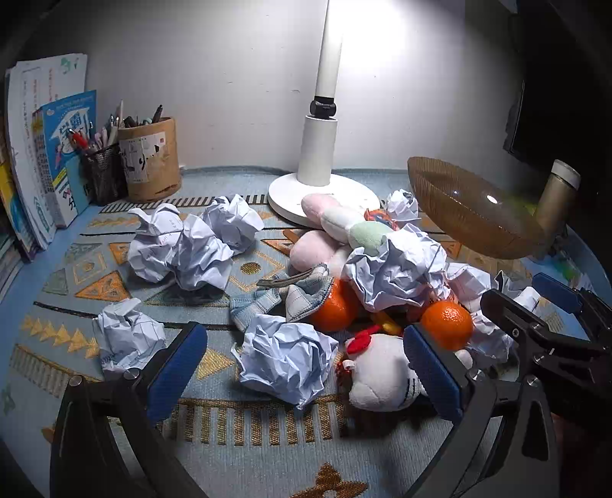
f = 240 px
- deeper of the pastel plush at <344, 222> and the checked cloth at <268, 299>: the pastel plush
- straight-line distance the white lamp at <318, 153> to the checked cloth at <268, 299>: 22.7 cm
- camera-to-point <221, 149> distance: 35.6 cm
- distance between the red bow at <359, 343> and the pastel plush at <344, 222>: 10.4 cm
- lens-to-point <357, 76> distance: 29.6 cm
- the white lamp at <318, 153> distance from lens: 30.4 cm
